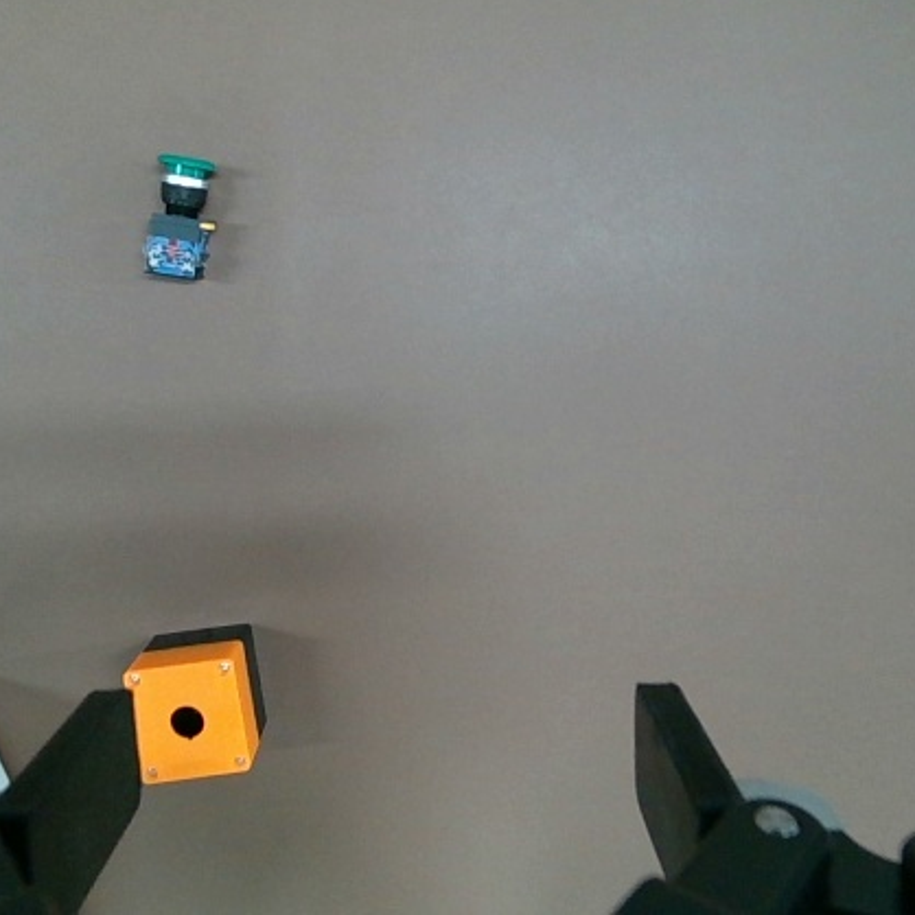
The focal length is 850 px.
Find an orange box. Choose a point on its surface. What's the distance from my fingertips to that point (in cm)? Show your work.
Where the fingertips would meet: pixel (387, 701), depth ~ 16.4 cm
Orange box: pixel (198, 695), depth ~ 54.5 cm
Forward = object depth - fingertip depth = 54.5 - 16.4 = 38.1 cm
Right of the fingertips ~ -14.7 cm
Down from the fingertips ~ 13.5 cm
Straight-line distance = sqrt(forward**2 + right**2 + down**2) = sqrt(38.1**2 + (-14.7)**2 + 13.5**2) = 43.0 cm
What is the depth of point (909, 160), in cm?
57.7
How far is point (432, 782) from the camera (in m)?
0.62
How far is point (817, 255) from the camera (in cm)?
58.3
